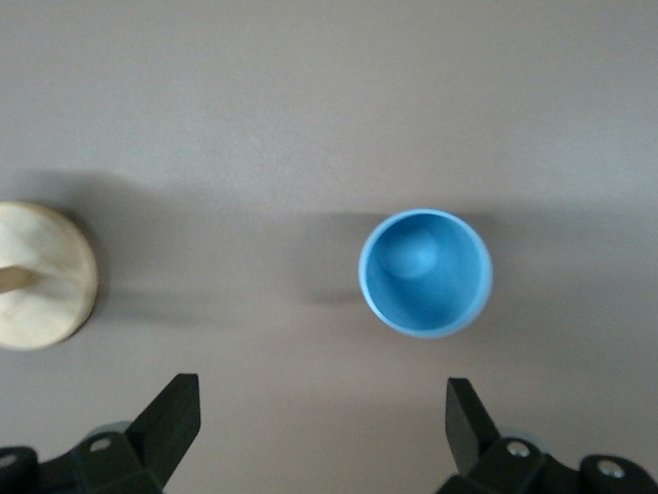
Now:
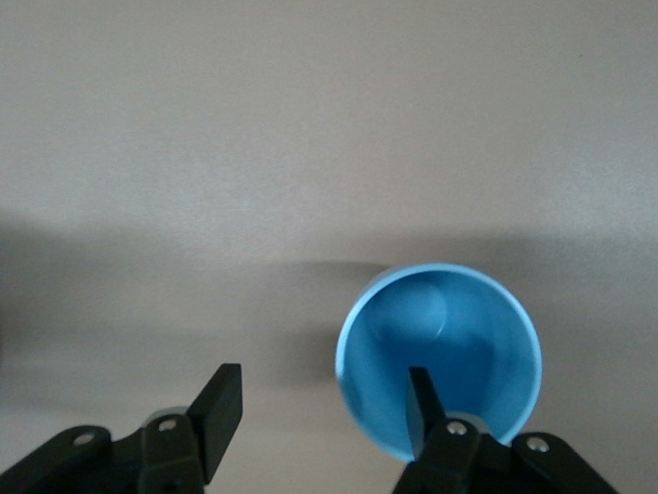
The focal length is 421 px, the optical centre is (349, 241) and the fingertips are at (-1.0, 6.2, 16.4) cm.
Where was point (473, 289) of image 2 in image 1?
[452, 231]
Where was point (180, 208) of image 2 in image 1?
[239, 173]
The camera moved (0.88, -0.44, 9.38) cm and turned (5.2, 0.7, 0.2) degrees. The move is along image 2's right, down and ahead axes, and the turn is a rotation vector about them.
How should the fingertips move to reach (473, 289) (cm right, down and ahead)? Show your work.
Same point in image 1: (452, 231)
Lens distortion: small
Without the rotation = (452, 231) rotated by (-5.2, -0.7, -0.2) degrees = (447, 269)
Disparity in x = 447 - 473 = -26 px
Pixels from centre = 447 - 349 = 98 px
Depth = (focal length · move right - pixels from centre · move ahead) / disparity = (421 · 0.88 - 98 · 9.38) / (-26) = (370.48 - 919.24) / (-26) = -548.76 / (-26) = 21.1 cm
Right of the camera = (x - centre x) · depth / focal length = (473 - 349) · 21.1 / 421 = 6.2 cm
Down from the camera = (y - centre y) · depth / focal length = (289 - 241) · 21.1 / 421 = 2.4 cm
Offset = (right, down, depth) - fingertips = (6.2, 2.4, 21.1) - (-1.0, 6.2, 16.4) = (7.2, -3.8, 4.7) cm
Is that point where the fingertips would close? no
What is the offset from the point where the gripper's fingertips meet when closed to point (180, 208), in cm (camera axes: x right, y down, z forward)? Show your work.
Same point in image 1: (239, 173)
Lens distortion: small
Without the rotation = (239, 173) rotated by (-5.2, -0.7, -0.2) degrees = (234, 212)
Disparity in x = 234 - 180 = 54 px
Pixels from centre = 234 - 349 = -115 px
Depth = (focal length · move right - pixels from centre · move ahead) / disparity = (421 · 0.88 - (-115) · 9.38) / 54 = (370.48 - (-1078.7)) / 54 = 1449.18 / 54 = 26.8 cm
Right of the camera = (x - centre x) · depth / focal length = (180 - 349) · 26.8 / 421 = -10.8 cm
Down from the camera = (y - centre y) · depth / focal length = (208 - 241) · 26.8 / 421 = -2.1 cm
Offset = (right, down, depth) - fingertips = (-10.8, -2.1, 26.8) - (-1.0, 6.2, 16.4) = (-9.8, -8.3, 10.4) cm
Is that point where the fingertips would close? no
